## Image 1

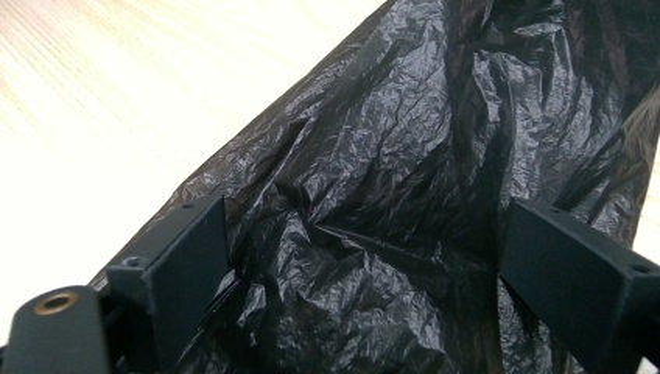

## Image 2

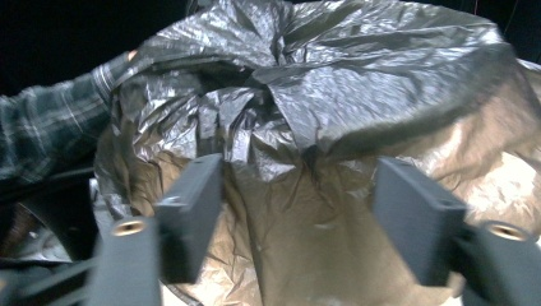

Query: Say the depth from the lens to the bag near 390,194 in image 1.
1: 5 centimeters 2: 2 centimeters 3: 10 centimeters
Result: 3
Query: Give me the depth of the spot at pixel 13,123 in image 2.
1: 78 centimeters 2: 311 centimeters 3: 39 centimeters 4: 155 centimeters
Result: 3
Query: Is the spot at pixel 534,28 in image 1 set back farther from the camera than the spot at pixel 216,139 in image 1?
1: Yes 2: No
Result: 1
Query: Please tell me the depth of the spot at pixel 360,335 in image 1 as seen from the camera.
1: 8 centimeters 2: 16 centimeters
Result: 1
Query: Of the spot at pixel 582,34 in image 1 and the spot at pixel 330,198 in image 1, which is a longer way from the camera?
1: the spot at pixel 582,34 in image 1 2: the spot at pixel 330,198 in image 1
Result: 1
